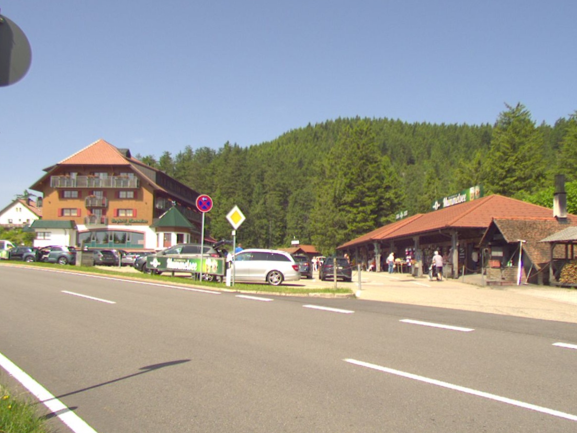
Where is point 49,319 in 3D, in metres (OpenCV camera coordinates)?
(-4.73, 1.99, 10.42)

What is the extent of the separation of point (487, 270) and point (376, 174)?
148ft

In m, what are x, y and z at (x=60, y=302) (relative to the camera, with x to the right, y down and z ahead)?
(-5.77, 2.14, 13.35)

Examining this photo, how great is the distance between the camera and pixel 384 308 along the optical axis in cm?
1297

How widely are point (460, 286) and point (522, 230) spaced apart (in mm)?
5136

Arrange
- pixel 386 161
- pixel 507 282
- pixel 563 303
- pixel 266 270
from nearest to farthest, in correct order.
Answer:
pixel 563 303
pixel 266 270
pixel 507 282
pixel 386 161

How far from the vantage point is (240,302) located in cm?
1334

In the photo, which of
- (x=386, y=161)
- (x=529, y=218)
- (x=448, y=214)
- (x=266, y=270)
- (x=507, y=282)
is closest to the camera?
(x=266, y=270)

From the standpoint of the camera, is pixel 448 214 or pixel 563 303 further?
pixel 448 214

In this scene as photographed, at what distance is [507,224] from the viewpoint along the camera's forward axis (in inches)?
1151

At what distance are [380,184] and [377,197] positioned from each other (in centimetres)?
414

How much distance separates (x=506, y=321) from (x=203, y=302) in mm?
7317

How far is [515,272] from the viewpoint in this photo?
28.1 metres

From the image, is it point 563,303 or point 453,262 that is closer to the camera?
point 563,303

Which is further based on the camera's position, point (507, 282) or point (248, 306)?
point (507, 282)

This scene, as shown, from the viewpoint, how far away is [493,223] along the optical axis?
97.6 feet

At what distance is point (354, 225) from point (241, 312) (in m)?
61.5

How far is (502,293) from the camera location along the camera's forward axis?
2252 centimetres

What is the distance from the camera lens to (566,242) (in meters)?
23.4

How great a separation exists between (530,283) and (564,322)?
1846 centimetres

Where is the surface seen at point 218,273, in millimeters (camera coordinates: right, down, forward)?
(-2441, 1951, 18355)

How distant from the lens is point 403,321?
1013 centimetres

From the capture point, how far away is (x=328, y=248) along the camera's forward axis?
238ft
